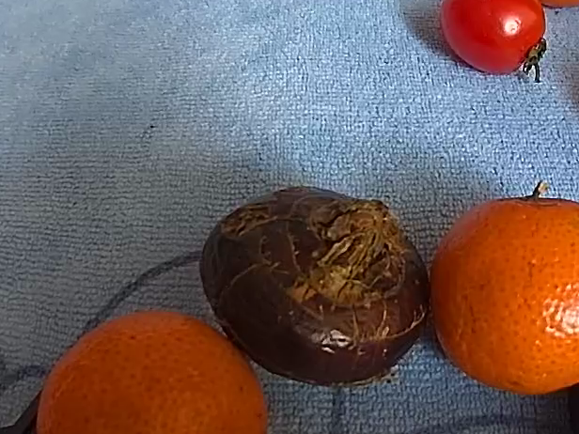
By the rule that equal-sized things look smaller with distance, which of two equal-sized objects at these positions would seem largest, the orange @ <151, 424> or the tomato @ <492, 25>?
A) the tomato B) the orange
B)
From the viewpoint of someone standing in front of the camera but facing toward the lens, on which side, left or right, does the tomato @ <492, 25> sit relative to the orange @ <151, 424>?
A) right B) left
B)
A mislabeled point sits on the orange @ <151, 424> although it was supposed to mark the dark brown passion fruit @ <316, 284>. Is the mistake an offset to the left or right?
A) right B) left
B)
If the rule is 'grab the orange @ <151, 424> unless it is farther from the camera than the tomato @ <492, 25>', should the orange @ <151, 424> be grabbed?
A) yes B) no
A)
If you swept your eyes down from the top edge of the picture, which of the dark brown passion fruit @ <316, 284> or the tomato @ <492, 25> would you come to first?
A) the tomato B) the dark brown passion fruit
A)
